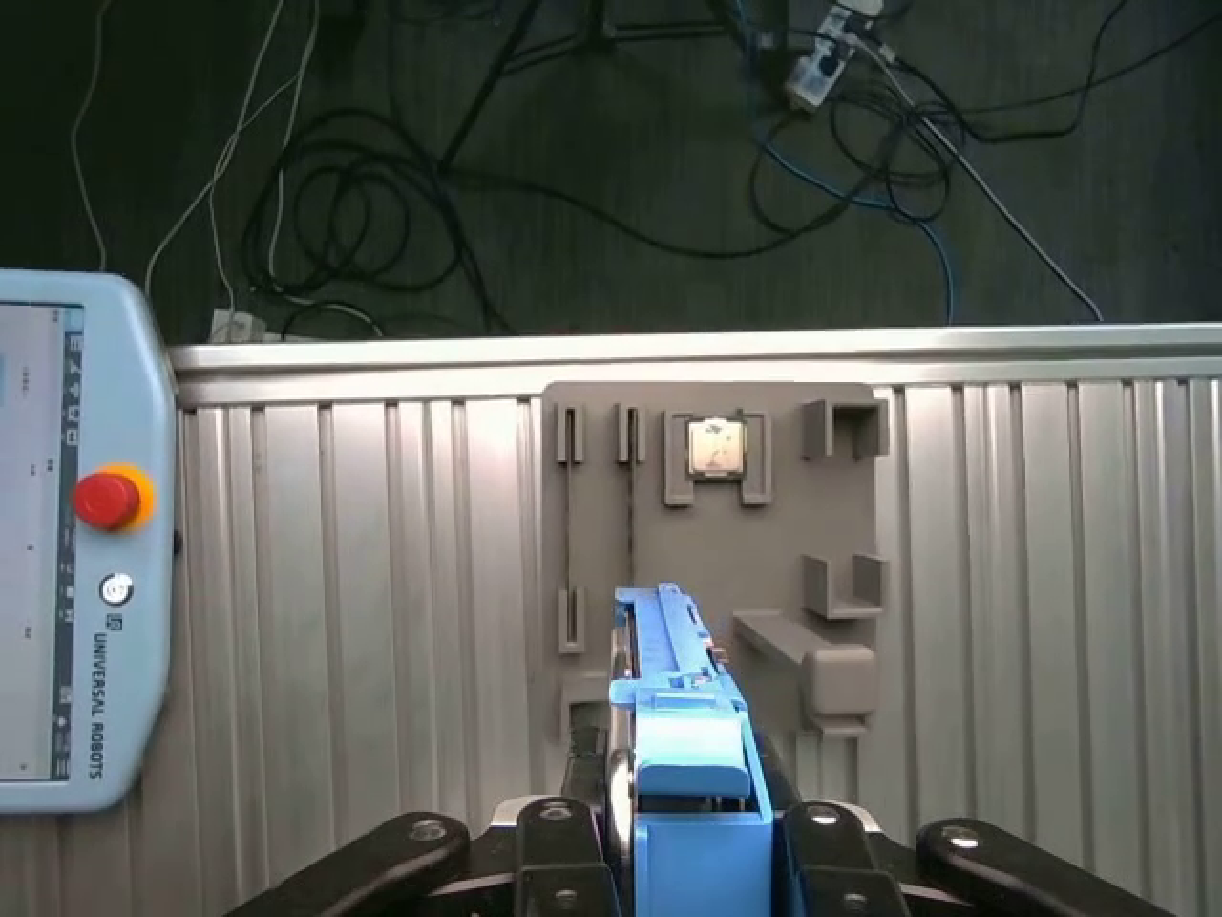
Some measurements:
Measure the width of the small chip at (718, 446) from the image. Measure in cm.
It measures about 3.4 cm.

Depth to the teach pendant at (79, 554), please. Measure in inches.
The teach pendant at (79, 554) sits about 16.2 in away.

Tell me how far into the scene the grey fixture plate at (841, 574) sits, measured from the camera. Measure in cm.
It's 46.7 cm away.

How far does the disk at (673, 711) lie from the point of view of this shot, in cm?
Maybe 12.0 cm.

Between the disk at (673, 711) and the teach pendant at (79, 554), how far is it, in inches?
It's about 16.5 in.

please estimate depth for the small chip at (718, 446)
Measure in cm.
I'd say 45.5 cm.

